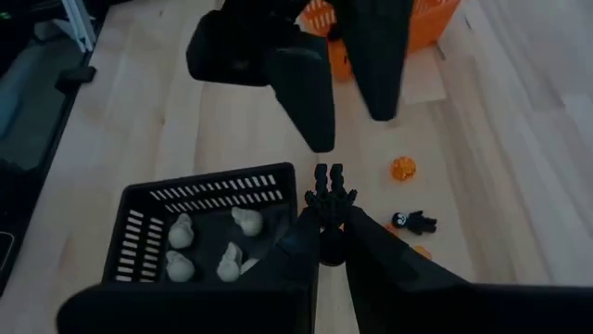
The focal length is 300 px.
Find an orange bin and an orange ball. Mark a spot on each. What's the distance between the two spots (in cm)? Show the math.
Orange bin: at (433, 15), depth ≈ 29.4 cm
Orange ball: at (402, 165), depth ≈ 26.8 cm
Difference in the image plane ≈ 15.3 cm
Depth difference = 29.4 − 26.8 = 2.6 cm
Total distance = √(difference in the image plane² + depth difference²) = √(15.3² + 2.6²) = 15.5 cm
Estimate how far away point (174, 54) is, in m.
0.421
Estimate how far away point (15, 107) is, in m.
0.439
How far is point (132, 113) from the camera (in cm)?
38.3
